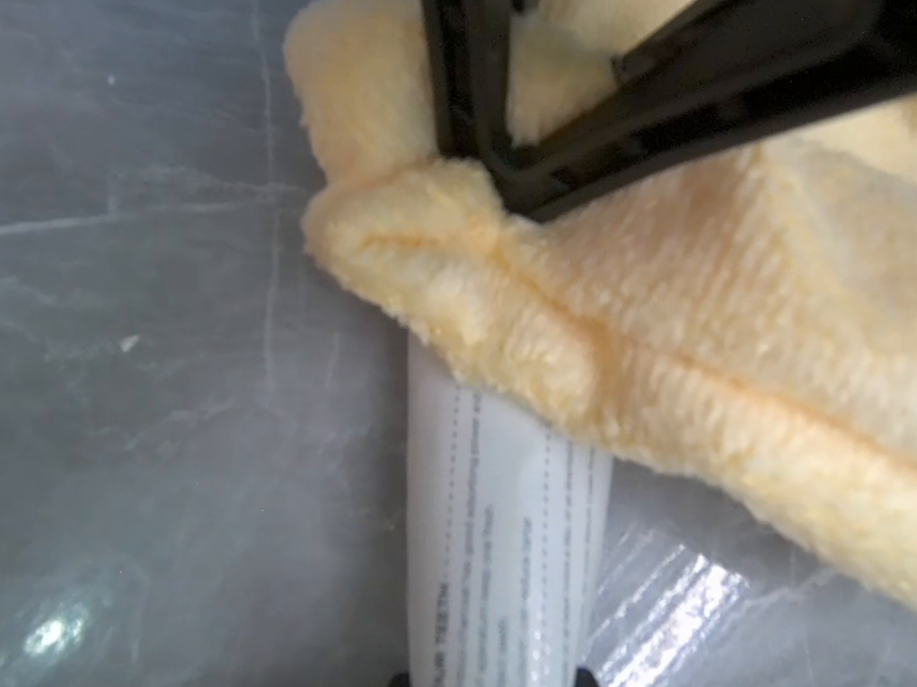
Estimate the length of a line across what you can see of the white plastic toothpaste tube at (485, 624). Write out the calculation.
True size ≈ 2.5 cm
Edge pixels: (408, 624), (585, 626)
Apparent size = sqrt((585 - 408)^2 + (626 - 624)^2) = 177 px
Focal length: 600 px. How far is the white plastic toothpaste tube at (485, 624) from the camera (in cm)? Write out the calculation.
Depth = focal length * true size / apparent size = 600 * 2.5 / 177 = 8.5 cm
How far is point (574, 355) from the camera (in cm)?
8.8
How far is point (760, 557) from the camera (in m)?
0.116
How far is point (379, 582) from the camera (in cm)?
10.4
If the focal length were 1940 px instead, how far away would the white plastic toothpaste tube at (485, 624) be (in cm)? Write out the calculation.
Depth = focal length * true size / apparent size = 1940 * 2.5 / 177 = 27.4 cm
